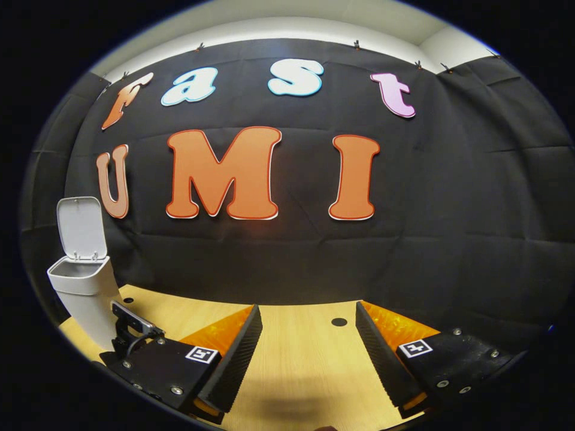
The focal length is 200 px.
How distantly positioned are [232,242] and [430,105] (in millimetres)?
978

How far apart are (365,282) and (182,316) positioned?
0.69 metres

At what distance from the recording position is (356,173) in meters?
0.55

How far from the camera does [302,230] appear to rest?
0.58 metres

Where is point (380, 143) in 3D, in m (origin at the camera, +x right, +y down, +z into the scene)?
(0.302, -0.271, 0.535)

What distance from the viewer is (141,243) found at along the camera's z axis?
0.56m

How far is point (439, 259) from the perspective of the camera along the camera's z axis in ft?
1.74

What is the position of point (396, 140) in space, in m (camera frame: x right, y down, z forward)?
(0.367, -0.296, 0.533)

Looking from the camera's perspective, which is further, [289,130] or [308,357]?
[289,130]

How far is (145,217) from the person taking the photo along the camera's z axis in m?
0.54

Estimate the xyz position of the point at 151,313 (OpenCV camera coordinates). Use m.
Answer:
(-0.505, 0.393, 0.472)

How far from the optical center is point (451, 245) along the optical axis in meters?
0.51

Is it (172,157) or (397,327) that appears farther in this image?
(172,157)

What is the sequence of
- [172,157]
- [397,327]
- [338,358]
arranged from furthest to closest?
[172,157]
[338,358]
[397,327]

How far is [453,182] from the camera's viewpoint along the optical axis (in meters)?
0.50

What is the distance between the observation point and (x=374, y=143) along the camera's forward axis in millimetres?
533

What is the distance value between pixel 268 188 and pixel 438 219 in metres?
0.60

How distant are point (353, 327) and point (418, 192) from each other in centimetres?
57.3

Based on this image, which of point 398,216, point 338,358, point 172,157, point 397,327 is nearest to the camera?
point 397,327

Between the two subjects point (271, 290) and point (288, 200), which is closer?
point (288, 200)

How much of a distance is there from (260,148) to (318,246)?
384 millimetres

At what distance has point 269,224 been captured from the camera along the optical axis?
0.57 meters

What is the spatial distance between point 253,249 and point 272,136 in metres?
0.40
